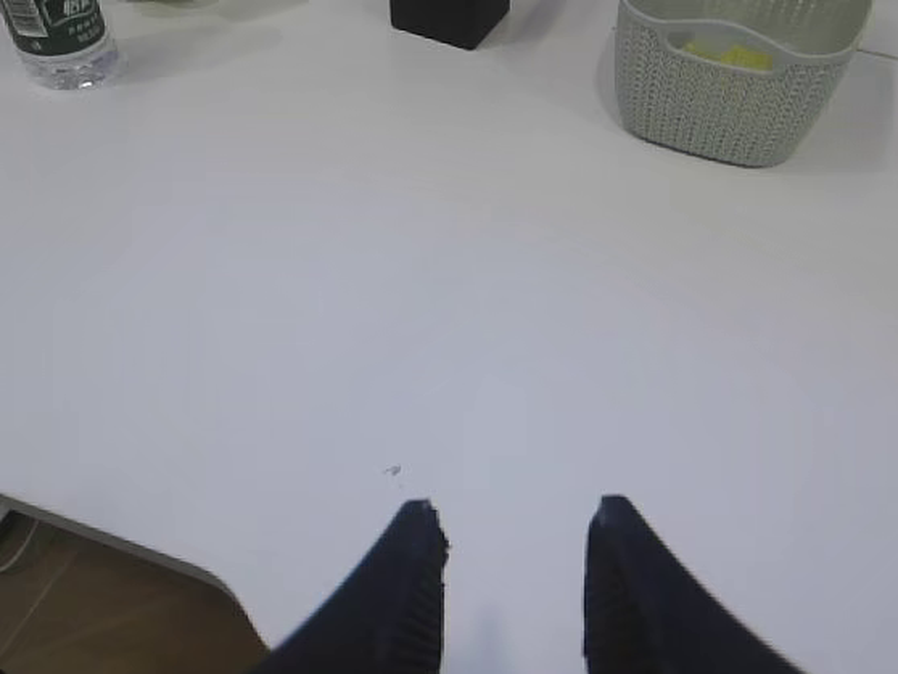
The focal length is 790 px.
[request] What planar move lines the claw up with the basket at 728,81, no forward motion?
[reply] right 142mm and up 24mm
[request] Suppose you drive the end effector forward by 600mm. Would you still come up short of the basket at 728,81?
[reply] no
